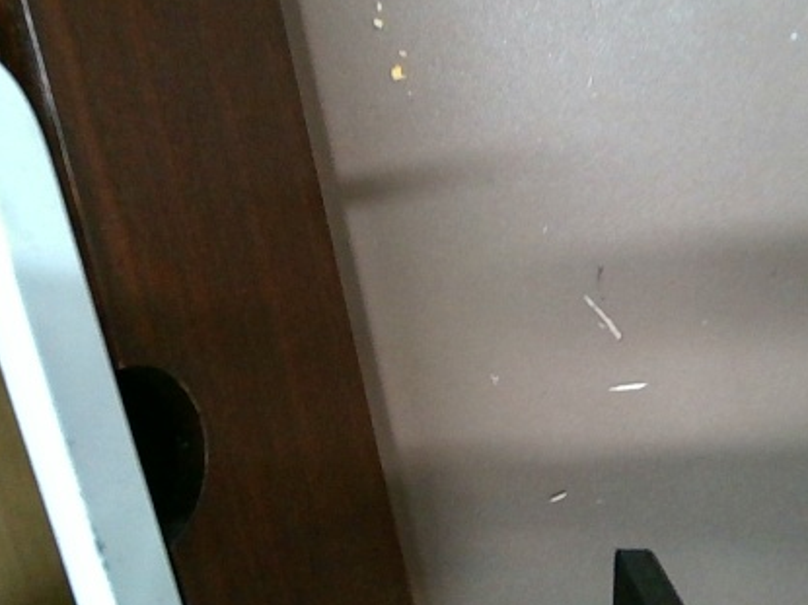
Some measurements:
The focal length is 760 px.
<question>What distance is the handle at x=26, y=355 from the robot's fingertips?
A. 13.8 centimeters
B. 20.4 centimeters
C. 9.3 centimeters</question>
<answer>C</answer>
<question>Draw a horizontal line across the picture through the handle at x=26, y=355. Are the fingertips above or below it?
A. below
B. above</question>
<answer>A</answer>
